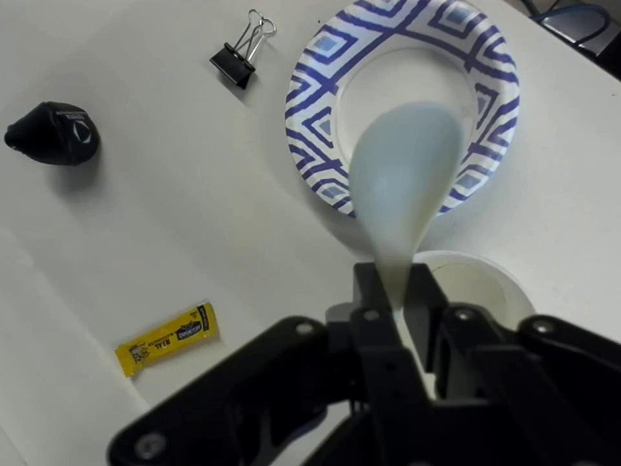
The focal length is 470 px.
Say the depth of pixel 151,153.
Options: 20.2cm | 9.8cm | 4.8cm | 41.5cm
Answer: 41.5cm
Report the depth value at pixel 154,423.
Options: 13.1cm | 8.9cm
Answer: 8.9cm
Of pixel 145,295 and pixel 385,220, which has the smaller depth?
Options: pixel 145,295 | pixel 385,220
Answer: pixel 385,220
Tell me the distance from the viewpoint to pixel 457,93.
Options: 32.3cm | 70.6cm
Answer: 32.3cm
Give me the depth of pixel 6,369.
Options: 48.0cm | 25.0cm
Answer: 48.0cm
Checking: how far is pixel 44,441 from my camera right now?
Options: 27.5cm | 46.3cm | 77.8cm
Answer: 46.3cm
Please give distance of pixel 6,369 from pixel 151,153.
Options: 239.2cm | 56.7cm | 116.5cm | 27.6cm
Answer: 27.6cm
